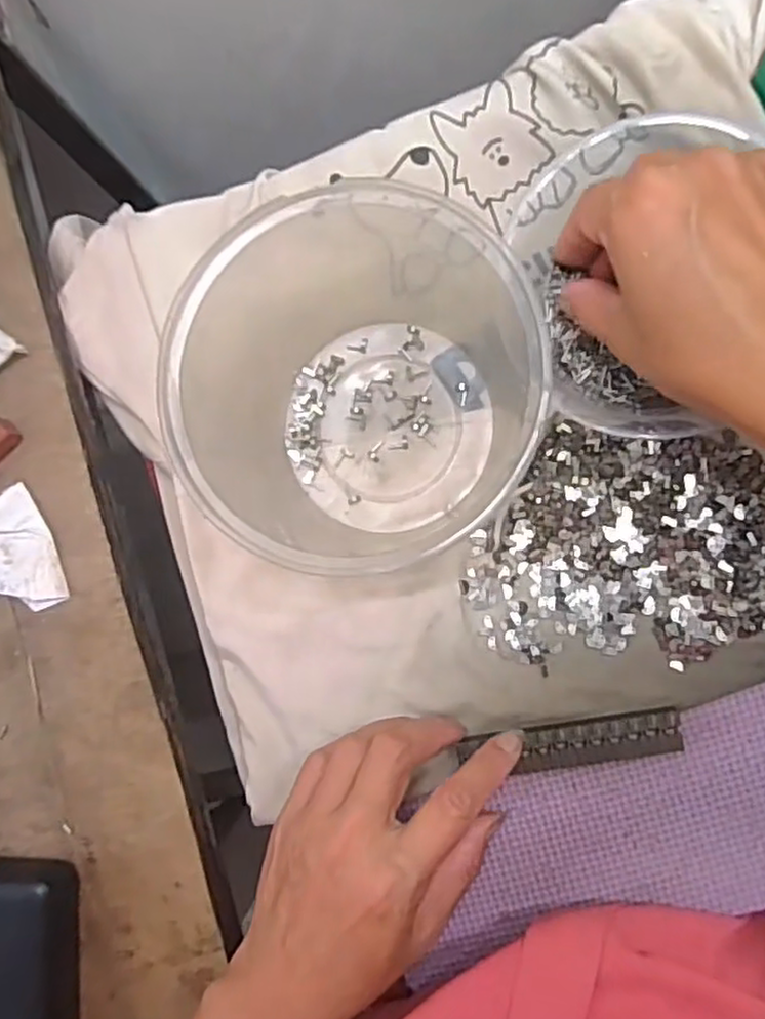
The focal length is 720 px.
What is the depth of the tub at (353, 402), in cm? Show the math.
Endpoints: (353, 179), (353, 576)
True size ≈ 16.8 cm
Size in the image = 576 − 179 = 397 px
Distance = focal length × true size ÷ size in the image = 720 × 16.8 ÷ 397 = 30.5 cm
